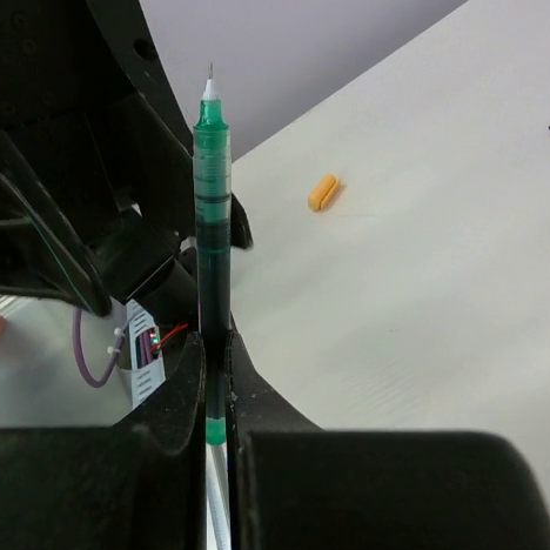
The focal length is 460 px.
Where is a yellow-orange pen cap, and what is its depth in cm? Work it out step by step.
Position in the image: (321, 196)
Edges: (312, 209), (334, 177)
Size in the image = sqrt((334 - 312)**2 + (209 - 177)**2) = 39 px
True size ~ 4.4 cm
Distance = focal length * true size / size in the image = 460 * 4.4 / 39 = 51.9 cm
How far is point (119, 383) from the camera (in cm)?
51.7
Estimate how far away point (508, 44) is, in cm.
52.0
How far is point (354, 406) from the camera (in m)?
0.345
